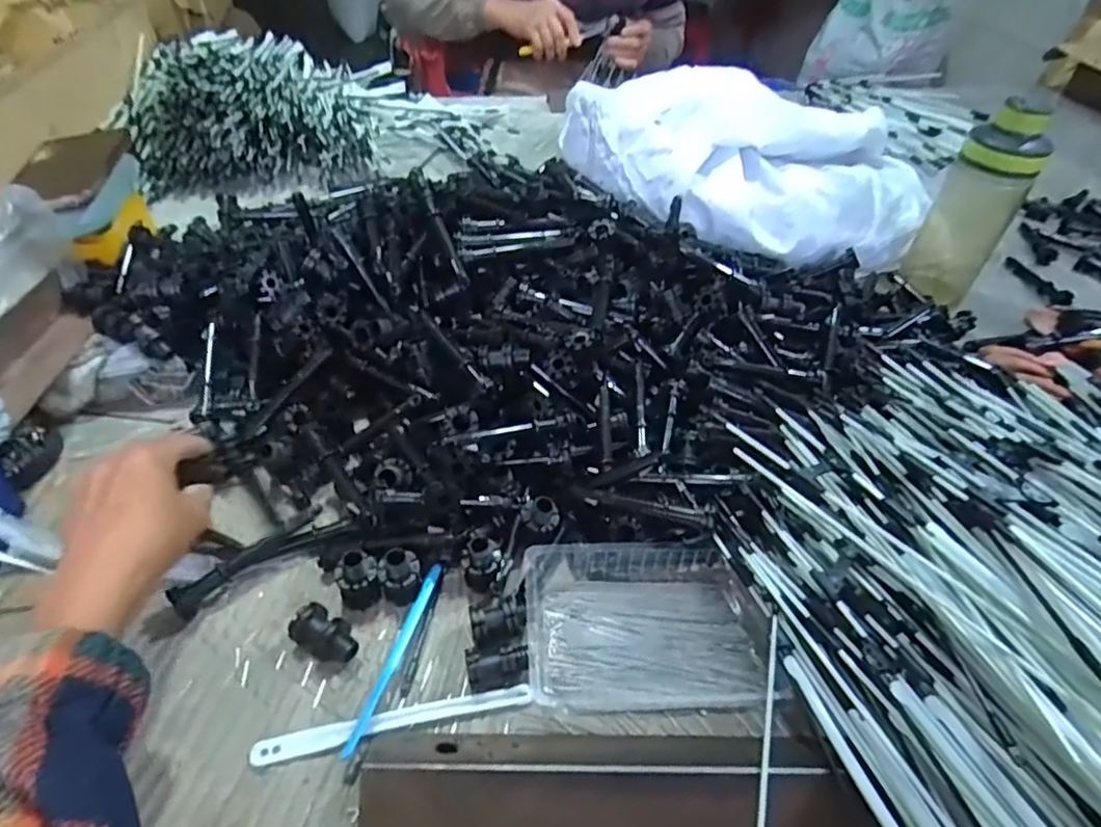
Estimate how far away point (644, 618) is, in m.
0.349
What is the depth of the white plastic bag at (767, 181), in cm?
62.4
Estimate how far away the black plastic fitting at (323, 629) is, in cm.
34.9
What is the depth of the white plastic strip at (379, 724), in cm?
32.6
